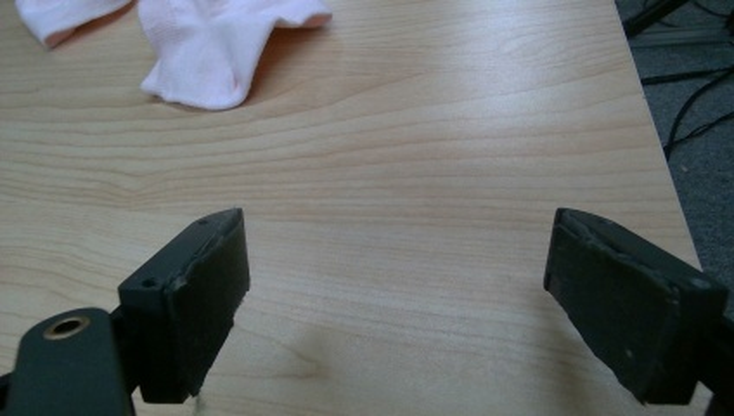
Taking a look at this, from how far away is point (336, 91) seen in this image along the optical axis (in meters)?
0.181

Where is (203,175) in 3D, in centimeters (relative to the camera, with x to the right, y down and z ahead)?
(-7.1, -1.4, 16.3)

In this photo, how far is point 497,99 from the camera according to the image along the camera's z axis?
15.8 centimetres

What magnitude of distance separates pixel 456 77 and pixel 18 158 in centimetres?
23.0

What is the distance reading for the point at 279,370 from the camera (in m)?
0.109

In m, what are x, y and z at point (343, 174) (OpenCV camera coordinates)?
(-0.009, -0.013, 0.149)

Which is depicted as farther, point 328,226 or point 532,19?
point 532,19

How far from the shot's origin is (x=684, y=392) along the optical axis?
6.3 cm

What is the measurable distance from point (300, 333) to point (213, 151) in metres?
0.099

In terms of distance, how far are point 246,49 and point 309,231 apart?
10.9cm

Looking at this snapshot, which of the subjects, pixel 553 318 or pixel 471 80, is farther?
pixel 471 80

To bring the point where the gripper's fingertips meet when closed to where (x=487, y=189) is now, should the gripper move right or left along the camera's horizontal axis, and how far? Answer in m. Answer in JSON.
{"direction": "right", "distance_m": 0.034}

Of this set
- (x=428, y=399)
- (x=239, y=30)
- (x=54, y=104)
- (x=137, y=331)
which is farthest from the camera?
(x=54, y=104)

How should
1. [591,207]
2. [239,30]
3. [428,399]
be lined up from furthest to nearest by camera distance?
[239,30] > [591,207] > [428,399]

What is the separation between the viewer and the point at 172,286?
6.1cm

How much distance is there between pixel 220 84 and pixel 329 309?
136 mm

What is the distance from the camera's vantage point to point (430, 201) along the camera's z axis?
5.28 inches

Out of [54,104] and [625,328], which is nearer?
[625,328]

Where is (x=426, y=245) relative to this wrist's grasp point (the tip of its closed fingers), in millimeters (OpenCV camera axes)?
(11, 6, 12)

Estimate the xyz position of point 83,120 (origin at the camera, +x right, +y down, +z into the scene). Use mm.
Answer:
(-158, -49, 209)

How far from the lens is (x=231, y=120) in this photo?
183 mm

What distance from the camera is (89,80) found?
0.236 m

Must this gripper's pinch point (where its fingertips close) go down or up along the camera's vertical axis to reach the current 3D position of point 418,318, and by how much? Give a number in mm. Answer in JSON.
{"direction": "down", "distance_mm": 26}

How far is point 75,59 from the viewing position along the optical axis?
257 mm

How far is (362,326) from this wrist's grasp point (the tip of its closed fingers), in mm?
31

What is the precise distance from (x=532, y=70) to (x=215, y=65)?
155 mm

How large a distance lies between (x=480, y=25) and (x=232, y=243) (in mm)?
172
